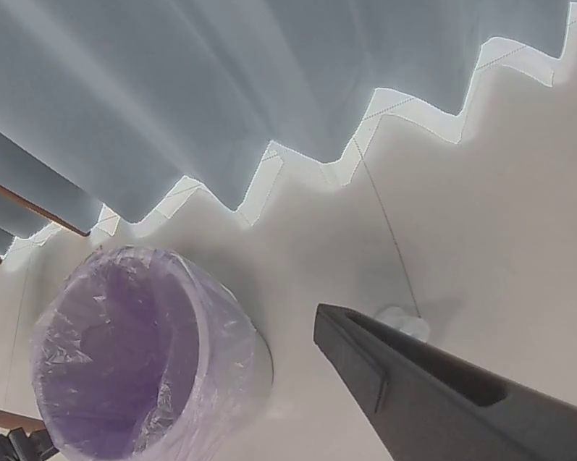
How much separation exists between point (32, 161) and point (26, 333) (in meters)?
0.417

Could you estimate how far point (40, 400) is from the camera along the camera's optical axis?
1.141ft

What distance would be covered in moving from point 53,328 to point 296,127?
1.385 feet

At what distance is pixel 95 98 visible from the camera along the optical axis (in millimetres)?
477

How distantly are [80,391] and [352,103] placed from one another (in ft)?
1.726

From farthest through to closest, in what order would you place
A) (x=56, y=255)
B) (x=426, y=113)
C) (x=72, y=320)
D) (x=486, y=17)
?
(x=56, y=255) → (x=426, y=113) → (x=486, y=17) → (x=72, y=320)

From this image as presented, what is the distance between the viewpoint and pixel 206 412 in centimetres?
31.1

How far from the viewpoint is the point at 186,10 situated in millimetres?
388

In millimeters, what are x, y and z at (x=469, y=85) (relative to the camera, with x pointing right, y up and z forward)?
(290, 202, 561)

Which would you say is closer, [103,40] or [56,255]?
[103,40]

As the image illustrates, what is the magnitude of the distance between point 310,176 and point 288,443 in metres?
0.405

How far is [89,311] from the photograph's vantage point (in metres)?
0.401

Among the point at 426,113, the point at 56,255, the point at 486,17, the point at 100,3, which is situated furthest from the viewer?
the point at 56,255

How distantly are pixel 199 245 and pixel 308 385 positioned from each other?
0.296 metres

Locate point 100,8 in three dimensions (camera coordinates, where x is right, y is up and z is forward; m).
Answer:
(-0.182, 0.227, 0.305)

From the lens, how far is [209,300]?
0.353 metres

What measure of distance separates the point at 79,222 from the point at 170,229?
0.703 feet

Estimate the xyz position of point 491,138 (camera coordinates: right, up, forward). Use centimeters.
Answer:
(31.8, 12.3, 57.4)

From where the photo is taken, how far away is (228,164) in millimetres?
577

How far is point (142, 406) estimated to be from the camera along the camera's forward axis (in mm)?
430

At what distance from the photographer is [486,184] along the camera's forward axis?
553 millimetres

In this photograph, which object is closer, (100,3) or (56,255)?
(100,3)

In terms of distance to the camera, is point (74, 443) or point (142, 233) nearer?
point (74, 443)
